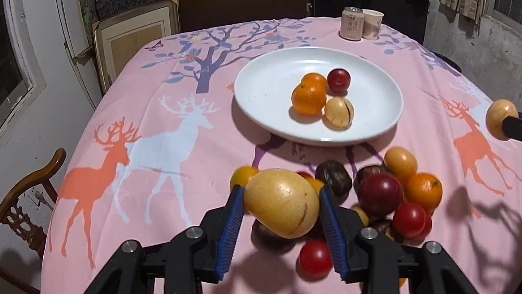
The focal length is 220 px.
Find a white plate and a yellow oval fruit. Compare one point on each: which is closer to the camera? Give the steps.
White plate: at (265, 83), depth ≈ 36.2 cm
Yellow oval fruit: at (281, 199), depth ≈ 10.5 cm
Depths: 10.5 < 36.2
Answer: yellow oval fruit
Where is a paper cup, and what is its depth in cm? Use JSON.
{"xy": [373, 17], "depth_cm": 53.1}
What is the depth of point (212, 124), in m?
0.302
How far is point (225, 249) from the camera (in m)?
0.075
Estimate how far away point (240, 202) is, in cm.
10.9
